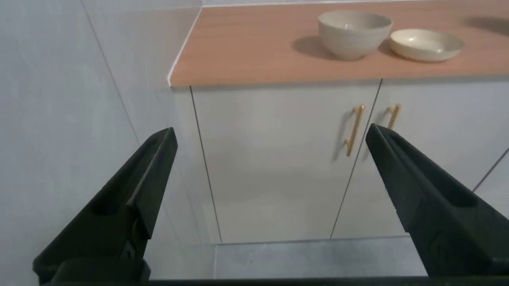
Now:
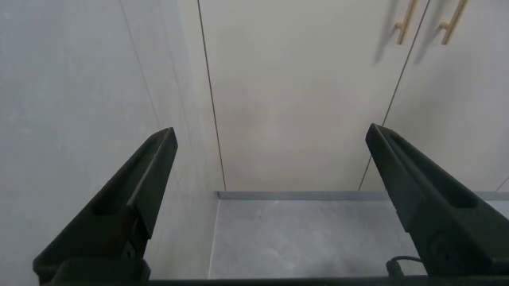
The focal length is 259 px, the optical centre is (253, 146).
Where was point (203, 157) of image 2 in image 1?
[202, 227]
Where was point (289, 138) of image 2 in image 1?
[271, 207]
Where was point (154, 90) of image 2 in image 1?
[171, 225]
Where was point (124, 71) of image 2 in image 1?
[156, 237]
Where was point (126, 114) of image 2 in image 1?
[158, 262]
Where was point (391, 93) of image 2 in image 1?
[348, 177]
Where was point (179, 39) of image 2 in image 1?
[182, 162]
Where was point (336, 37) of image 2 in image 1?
[301, 147]
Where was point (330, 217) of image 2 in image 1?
[309, 257]
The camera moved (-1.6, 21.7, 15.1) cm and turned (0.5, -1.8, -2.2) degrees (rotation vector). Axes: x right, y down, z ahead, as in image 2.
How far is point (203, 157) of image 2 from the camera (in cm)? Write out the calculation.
In image 1: (202, 227)
Lens distortion: small
Without the rotation = (202, 227) rotated by (-0.5, 1.8, 2.2) degrees = (207, 227)
Parallax in y = 227 - 157 = 70 px
Pixels from centre = 227 - 146 = 81 px
Depth = (focal length · move down - pixels from centre · move ahead) / parallax = (259 · 21.7 - 81 · 15.1) / 70 = (5620.3 - 1223.1) / 70 = 4397.2 / 70 = 62.8 cm
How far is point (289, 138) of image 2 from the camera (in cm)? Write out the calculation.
In image 1: (271, 207)
Lens distortion: small
Without the rotation = (271, 207) rotated by (-0.5, 1.8, 2.2) degrees = (277, 210)
Parallax in y = 210 - 138 = 72 px
Pixels from centre = 210 - 146 = 64 px
Depth = (focal length · move down - pixels from centre · move ahead) / parallax = (259 · 21.7 - 64 · 15.1) / 72 = (5620.3 - 966.4) / 72 = 4653.9 / 72 = 64.6 cm
